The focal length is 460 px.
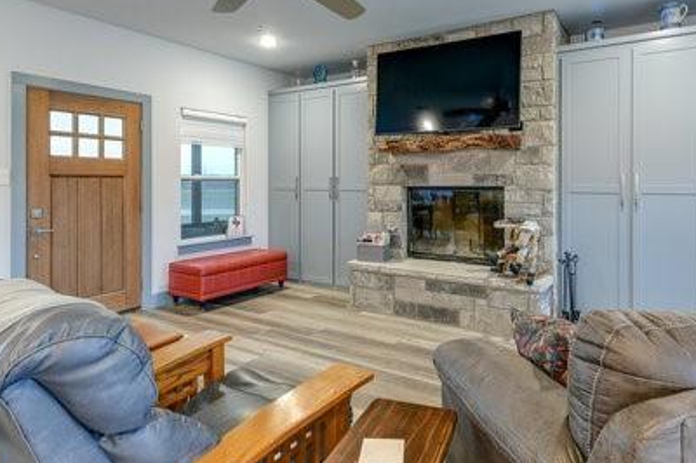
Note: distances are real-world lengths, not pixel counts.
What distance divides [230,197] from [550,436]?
4888 millimetres

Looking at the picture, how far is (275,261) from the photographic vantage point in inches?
205

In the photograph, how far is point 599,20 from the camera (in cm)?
363

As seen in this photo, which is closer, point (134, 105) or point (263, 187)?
point (134, 105)

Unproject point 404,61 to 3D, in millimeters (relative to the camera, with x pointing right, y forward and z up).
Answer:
(549, 4233, 1627)

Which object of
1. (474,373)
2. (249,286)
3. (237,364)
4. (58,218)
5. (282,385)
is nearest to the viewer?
(474,373)

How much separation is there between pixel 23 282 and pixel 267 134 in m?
4.62

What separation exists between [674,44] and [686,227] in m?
1.40

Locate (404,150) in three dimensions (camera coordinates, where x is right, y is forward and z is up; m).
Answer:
(0.55, 4.33, 0.78)

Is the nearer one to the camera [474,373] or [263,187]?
[474,373]

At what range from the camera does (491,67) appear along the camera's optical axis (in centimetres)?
377

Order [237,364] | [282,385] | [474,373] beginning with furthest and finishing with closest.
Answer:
1. [237,364]
2. [282,385]
3. [474,373]

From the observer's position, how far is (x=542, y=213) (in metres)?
3.74

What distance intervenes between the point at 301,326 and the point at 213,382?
6.43 feet

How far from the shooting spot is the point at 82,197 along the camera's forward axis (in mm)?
4212

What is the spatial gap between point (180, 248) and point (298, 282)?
1.38 m

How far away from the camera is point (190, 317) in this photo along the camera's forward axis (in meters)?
4.42

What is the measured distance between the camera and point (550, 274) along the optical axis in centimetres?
375

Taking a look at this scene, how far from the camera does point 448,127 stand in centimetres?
403

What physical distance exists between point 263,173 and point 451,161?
2.50 meters

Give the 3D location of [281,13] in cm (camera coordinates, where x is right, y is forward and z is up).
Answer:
(-54, 372, 181)

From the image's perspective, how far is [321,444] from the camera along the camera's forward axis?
161 centimetres
